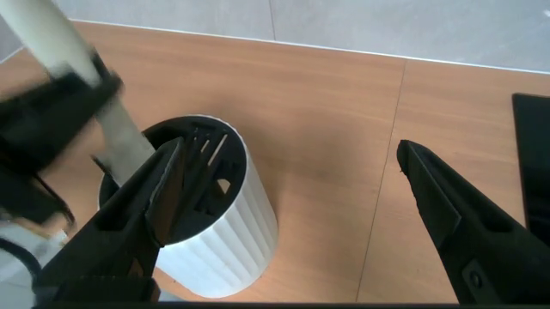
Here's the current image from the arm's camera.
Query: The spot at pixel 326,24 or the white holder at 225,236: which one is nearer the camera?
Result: The white holder at 225,236
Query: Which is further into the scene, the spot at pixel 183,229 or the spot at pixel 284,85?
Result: The spot at pixel 284,85
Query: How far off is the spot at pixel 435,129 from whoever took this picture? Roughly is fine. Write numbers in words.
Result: Five hundred twenty-one millimetres
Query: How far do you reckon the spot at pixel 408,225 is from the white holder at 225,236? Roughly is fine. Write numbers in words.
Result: Two hundred ninety-two millimetres
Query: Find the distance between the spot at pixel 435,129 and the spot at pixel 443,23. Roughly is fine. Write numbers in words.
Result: Two hundred nine millimetres
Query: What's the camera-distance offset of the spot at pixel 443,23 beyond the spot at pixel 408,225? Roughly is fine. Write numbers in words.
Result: One hundred nineteen millimetres
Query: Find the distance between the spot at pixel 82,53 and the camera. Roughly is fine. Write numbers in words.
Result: One hundred ninety-two millimetres
